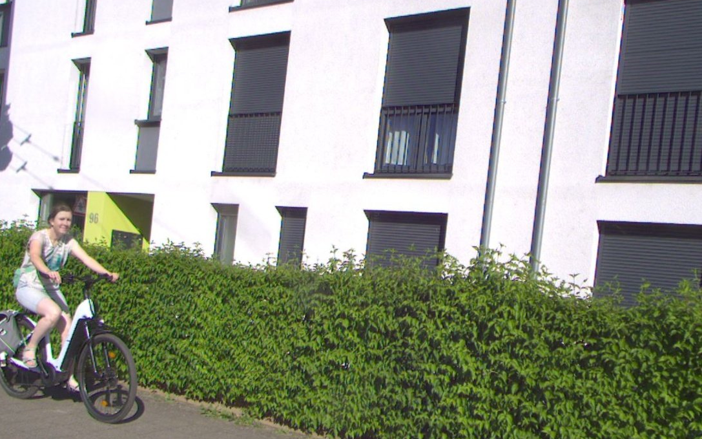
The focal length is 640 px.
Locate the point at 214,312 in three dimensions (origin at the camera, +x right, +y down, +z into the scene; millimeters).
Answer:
(-1382, 915, 6475)

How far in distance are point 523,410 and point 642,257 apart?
405cm

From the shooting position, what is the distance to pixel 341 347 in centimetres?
562

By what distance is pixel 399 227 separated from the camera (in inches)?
381

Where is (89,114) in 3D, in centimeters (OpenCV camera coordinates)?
(-542, -205, 1395)

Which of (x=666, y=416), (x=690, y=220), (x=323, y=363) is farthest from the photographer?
(x=690, y=220)

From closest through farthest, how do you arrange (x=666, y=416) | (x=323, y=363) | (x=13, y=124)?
(x=666, y=416) < (x=323, y=363) < (x=13, y=124)

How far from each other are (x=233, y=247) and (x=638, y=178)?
23.2ft

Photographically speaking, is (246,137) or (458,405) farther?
(246,137)

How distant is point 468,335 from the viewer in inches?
191

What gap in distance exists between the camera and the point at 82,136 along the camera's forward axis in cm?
1440

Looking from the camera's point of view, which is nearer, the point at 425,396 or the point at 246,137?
the point at 425,396

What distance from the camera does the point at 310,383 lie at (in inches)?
227

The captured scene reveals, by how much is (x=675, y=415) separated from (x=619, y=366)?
45 centimetres

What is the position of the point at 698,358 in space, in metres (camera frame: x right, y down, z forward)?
(2.26, 0.86, 3.96)

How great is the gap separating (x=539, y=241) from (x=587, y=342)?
12.7 ft

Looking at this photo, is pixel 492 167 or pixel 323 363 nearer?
pixel 323 363

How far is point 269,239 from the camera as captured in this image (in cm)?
1086

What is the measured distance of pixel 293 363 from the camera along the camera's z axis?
5853 millimetres

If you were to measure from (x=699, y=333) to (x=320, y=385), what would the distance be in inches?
122

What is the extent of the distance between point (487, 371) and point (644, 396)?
3.75 ft

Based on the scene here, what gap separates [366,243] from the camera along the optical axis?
32.6 feet

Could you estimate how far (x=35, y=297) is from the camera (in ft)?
19.2
